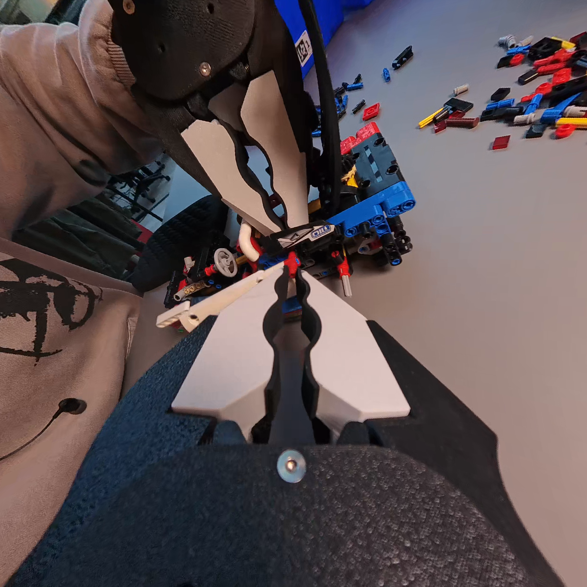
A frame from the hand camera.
(1) Could you estimate how far the spot at pixel (42, 66) is from the camera, in cm? Just the number.
Solution: 20.9
(2) Tell me the distance from the camera to the spot at pixel (559, 345). Report lengths in cm. Just the number.
Solution: 10.6
(3) Let me know whether the spot at pixel (415, 543) is farther from the camera than 3cm. Return a boolean.
Solution: true
(4) Give an estimate of the distance between the spot at pixel (559, 345) and the spot at pixel (42, 66). Report lengths in cm. Just the number.
Solution: 40.5
(5) Say which is more distant from the camera: the spot at pixel (155, 38) or the spot at pixel (211, 292).
Solution: spot at pixel (211, 292)
(6) What is the distance between the camera and the spot at pixel (68, 38), in cm? Just the number.
Solution: 20.0
(7) Compute the depth of the spot at pixel (104, 518) in camera coordinates. Report lengths in cm. Just the number.
Solution: 4.3
